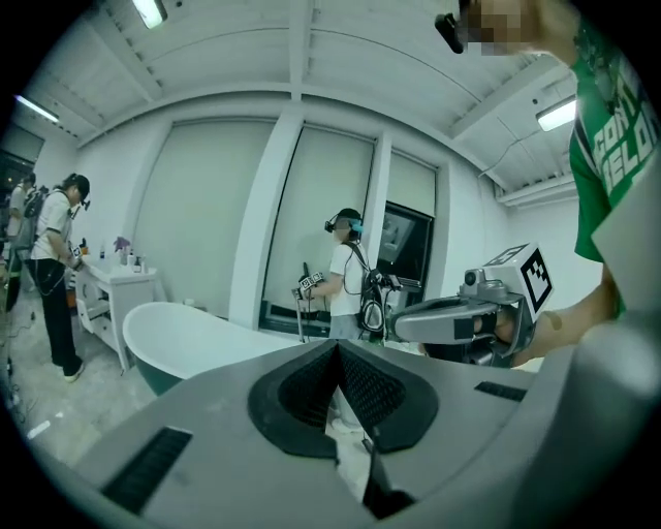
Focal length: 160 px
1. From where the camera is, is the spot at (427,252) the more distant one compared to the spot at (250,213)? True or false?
True
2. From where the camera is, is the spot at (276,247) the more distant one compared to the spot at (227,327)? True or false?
True
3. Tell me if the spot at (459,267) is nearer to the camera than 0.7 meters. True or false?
False
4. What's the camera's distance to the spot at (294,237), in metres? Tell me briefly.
The depth of the spot at (294,237) is 1.36 meters.
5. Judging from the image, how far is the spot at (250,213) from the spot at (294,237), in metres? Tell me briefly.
The spot at (250,213) and the spot at (294,237) sit about 0.42 meters from each other.
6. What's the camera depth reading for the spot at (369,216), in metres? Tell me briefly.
Relative to the camera, the spot at (369,216) sits at a depth of 1.33 meters.
